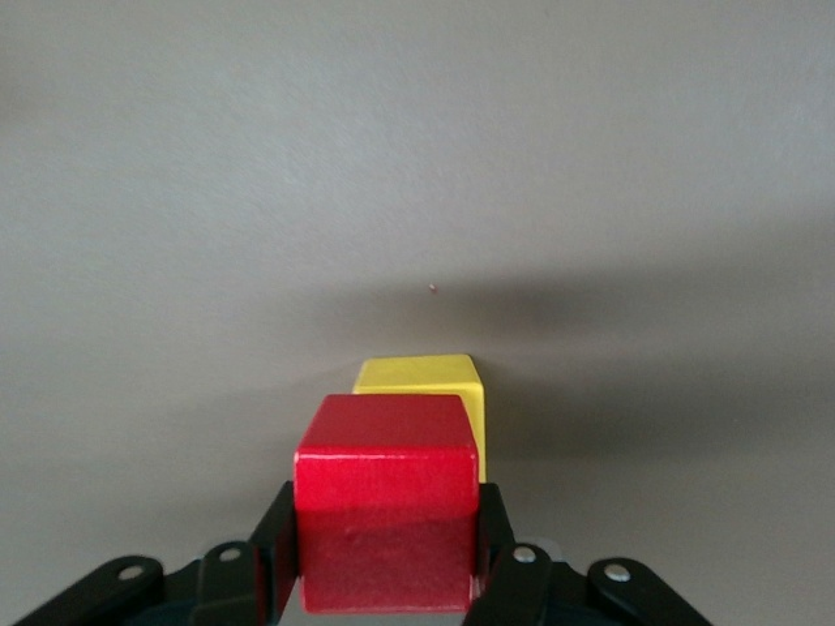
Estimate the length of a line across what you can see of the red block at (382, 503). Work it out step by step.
True size ≈ 5.0 cm
Endpoints: (295, 503), (478, 503)
Size in the image = 478 - 295 = 183 px
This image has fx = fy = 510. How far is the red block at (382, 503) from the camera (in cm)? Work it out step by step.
Distance from the camera = focal length · true size / size in the image = 510 · 5.0 / 183 = 13.9 cm
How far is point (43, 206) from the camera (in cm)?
22.5
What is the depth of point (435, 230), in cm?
22.8
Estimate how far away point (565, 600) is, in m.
0.11
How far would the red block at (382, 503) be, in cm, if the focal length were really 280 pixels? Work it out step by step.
Distance from the camera = focal length · true size / size in the image = 280 · 5.0 / 183 = 7.7 cm
